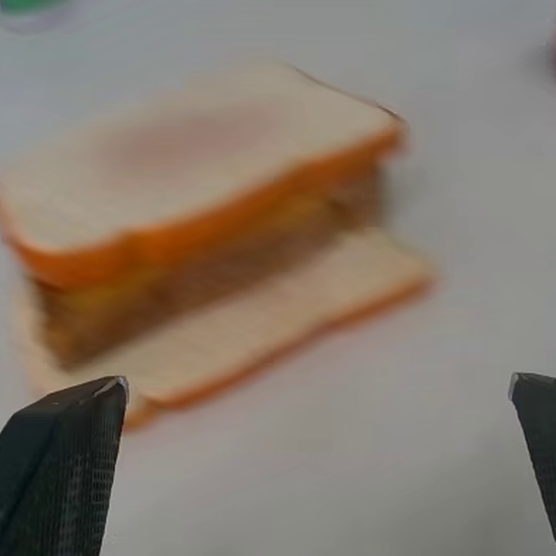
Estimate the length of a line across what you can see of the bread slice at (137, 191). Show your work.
Real size ≈ 13.4 cm
Edges: (10, 244), (361, 99)
Size in the image = √((361 - 10)² + (244 - 99)²) = 380 px
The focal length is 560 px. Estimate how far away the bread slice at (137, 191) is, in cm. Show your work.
Distance from the camera = focal length × real size / size in the image = 560 × 13.4 / 380 = 19.7 cm
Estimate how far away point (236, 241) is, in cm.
18.7
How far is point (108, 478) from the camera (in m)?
0.092
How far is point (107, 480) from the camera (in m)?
0.090
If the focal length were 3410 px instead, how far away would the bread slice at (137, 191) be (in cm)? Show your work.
Distance from the camera = focal length × real size / size in the image = 3410 × 13.4 / 380 = 120.2 cm
